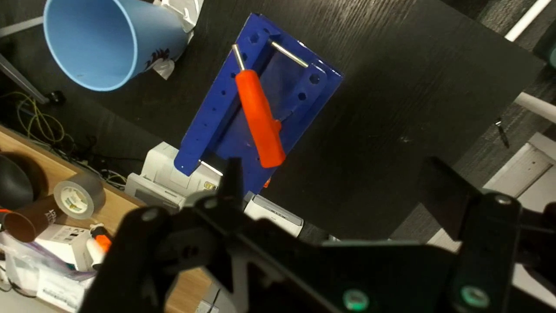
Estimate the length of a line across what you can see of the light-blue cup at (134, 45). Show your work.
Real size ≈ 14.3 cm
Endpoints: (47, 45), (186, 45)
Size in pixels = 186 − 47 = 139 px
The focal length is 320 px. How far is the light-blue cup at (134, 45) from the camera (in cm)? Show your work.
Depth = focal length × real size ÷ size in pixels = 320 × 14.3 ÷ 139 = 32.9 cm
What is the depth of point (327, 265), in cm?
7.9
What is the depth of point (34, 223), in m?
0.783
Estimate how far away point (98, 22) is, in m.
0.325
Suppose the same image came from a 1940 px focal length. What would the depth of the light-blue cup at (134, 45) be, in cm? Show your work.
Depth = focal length × real size ÷ size in pixels = 1940 × 14.3 ÷ 139 = 199.6 cm
